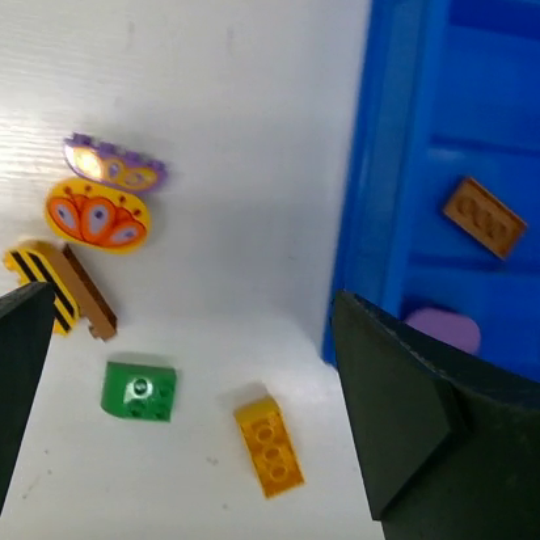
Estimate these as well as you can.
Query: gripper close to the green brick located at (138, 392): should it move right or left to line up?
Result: Left.
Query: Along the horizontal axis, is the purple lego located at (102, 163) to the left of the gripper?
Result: Yes.
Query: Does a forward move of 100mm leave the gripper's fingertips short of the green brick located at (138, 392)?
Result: No.
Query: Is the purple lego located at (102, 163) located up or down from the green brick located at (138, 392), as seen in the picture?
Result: Up.
